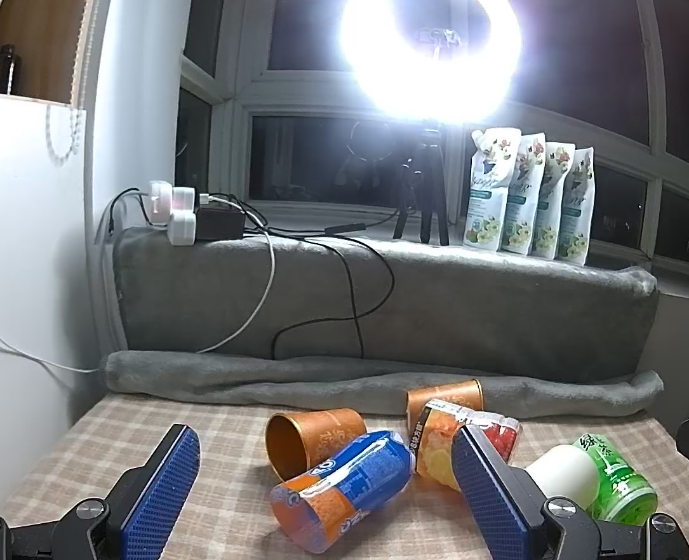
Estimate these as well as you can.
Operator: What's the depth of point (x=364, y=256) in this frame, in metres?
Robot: 0.482 metres.
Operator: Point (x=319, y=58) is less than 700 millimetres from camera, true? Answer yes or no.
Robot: No.
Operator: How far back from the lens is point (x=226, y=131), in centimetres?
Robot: 112.2 centimetres.
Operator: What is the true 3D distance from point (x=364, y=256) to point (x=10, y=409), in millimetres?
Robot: 470 millimetres.
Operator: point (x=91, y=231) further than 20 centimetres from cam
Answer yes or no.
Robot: Yes.
